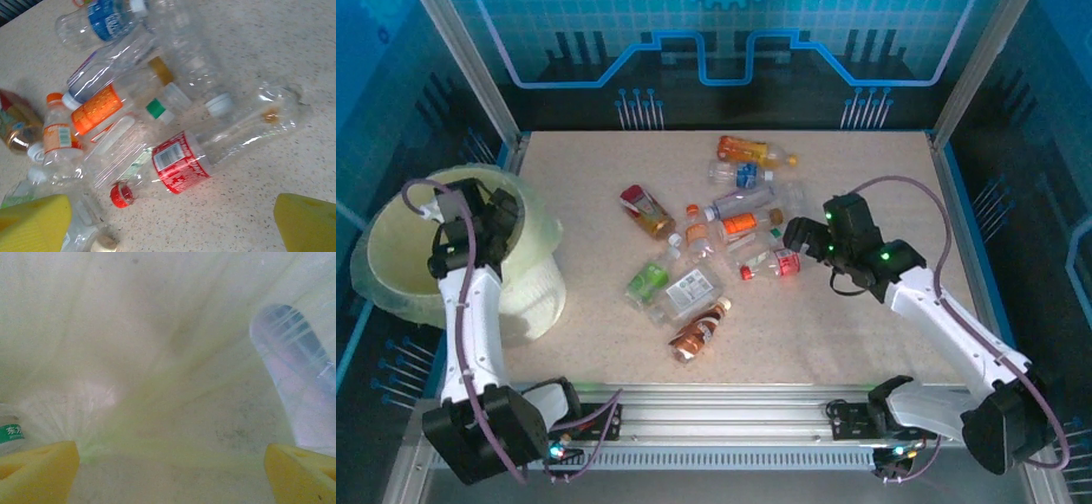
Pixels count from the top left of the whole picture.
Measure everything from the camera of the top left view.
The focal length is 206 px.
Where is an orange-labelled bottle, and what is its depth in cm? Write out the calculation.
Location: (97, 108)
Edges: (71, 121), (171, 82)
Size in pixels = sqrt((171 - 71)^2 + (121 - 82)^2) = 107 px
Real size: about 14.6 cm
Depth = focal length * real size / size in pixels = 206 * 14.6 / 107 = 28.1 cm
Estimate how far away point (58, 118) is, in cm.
32.0
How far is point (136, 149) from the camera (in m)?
0.250
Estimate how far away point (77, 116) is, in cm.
27.9
